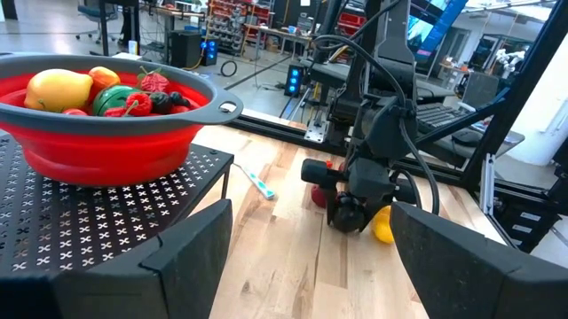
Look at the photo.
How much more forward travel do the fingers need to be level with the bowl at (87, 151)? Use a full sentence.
In the gripper's forward direction, the gap from the tips to the bowl measures 9.0 cm.

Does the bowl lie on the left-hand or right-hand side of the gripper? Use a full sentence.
The lateral correction needed for the bowl is to the left.

